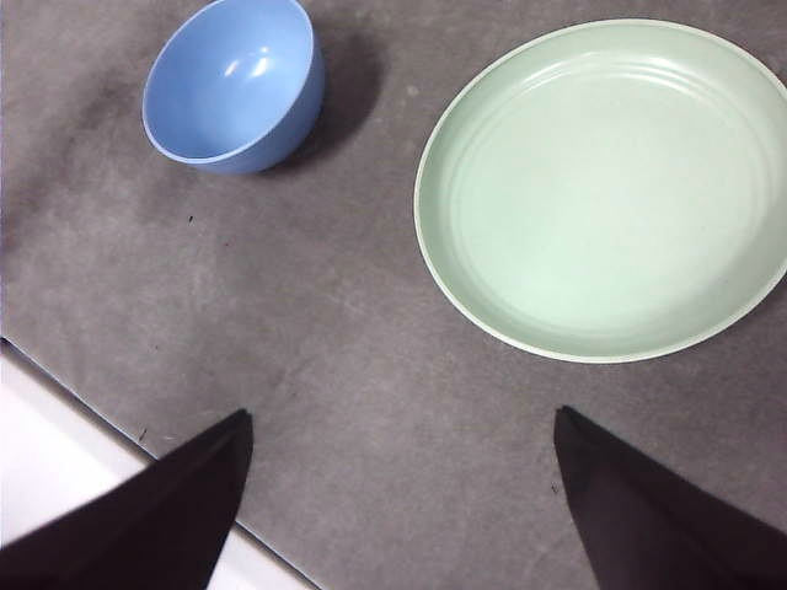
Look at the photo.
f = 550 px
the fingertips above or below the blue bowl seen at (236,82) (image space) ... below
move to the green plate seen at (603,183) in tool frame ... 114 mm right / 15 mm up / 216 mm forward
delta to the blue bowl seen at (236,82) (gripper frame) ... 129 mm left / 68 mm up / 355 mm forward
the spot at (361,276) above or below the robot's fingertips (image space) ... above
